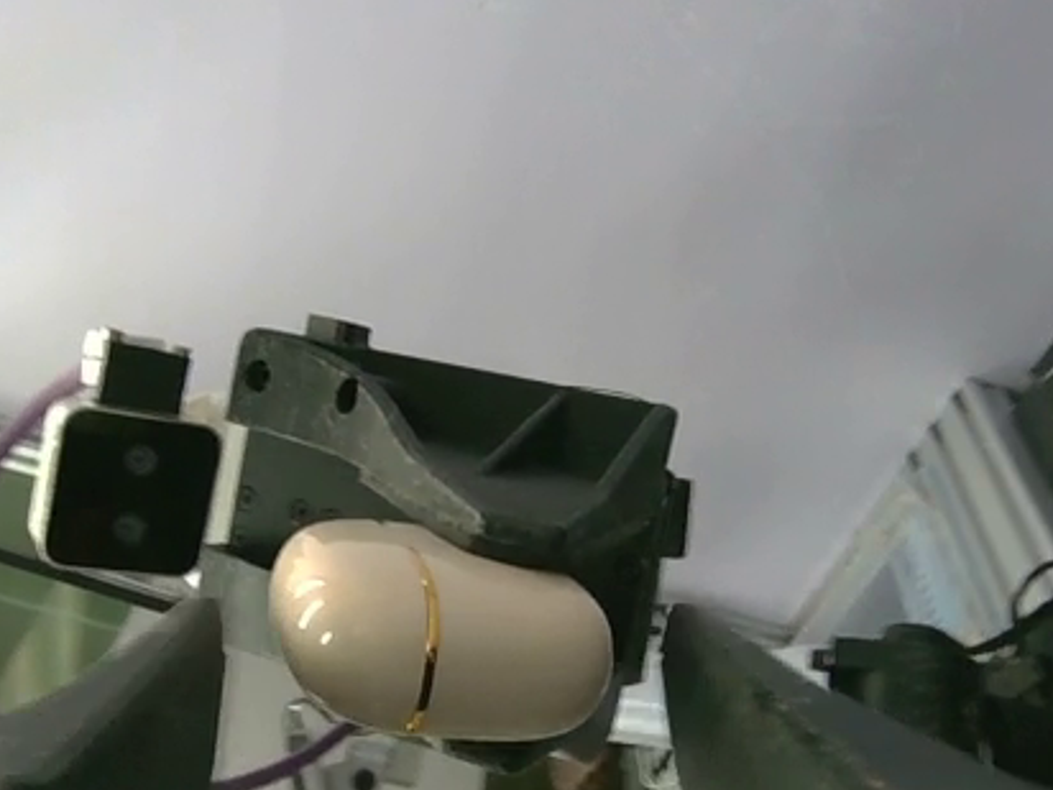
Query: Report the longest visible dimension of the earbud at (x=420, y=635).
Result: 4.5 centimetres
